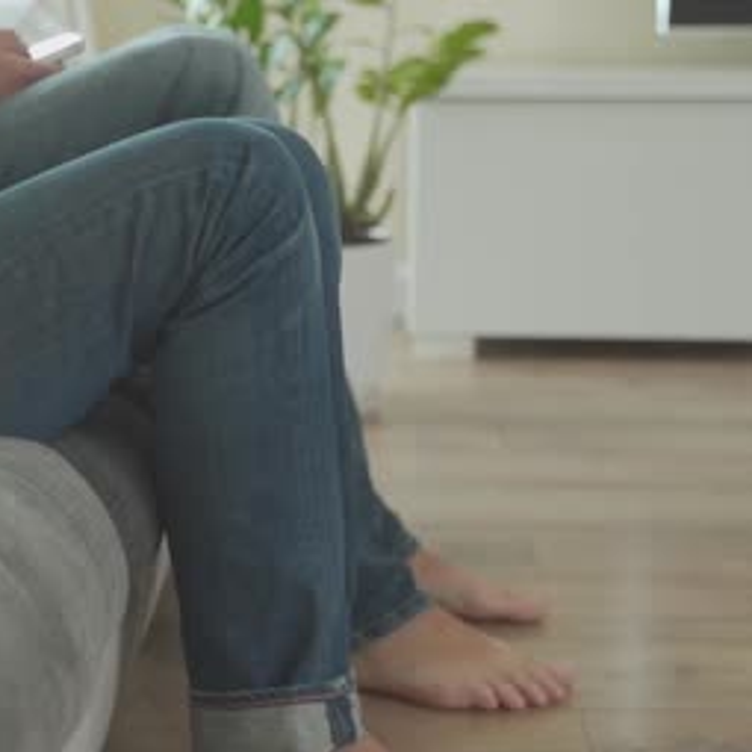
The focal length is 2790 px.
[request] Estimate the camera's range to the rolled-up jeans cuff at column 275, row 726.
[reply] 81.1 in
